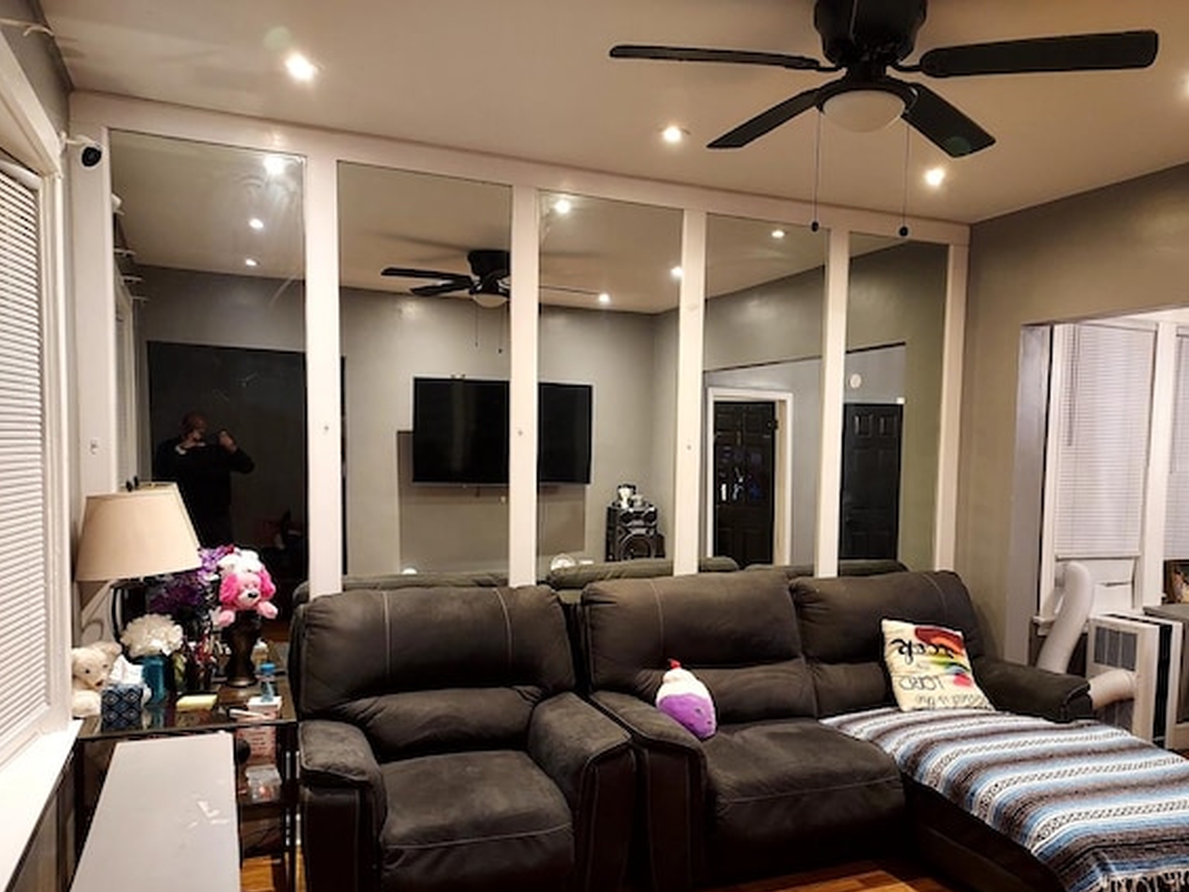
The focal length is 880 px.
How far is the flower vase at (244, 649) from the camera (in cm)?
309.2
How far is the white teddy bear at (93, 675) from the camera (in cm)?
272.7
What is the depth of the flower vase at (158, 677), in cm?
294.9
